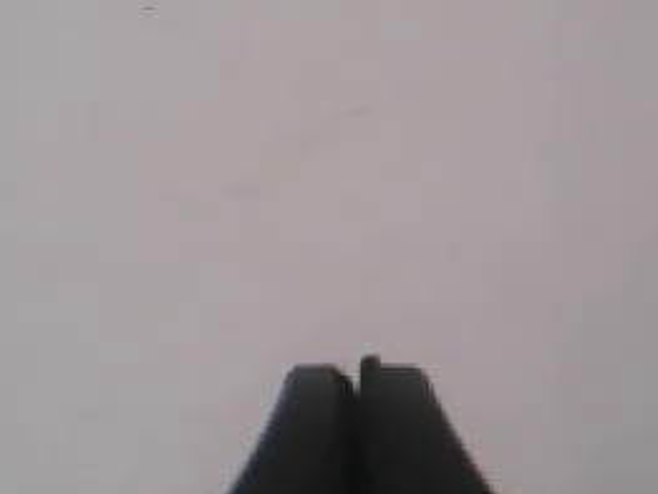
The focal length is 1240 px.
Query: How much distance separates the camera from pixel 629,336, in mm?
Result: 250 millimetres
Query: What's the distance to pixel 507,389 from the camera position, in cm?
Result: 24.6 centimetres
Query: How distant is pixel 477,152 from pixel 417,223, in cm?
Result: 2.4 centimetres
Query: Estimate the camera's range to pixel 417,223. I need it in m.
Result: 0.271 metres
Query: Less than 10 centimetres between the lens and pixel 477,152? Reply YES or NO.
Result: NO
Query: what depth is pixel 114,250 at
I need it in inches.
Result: 10.8 inches
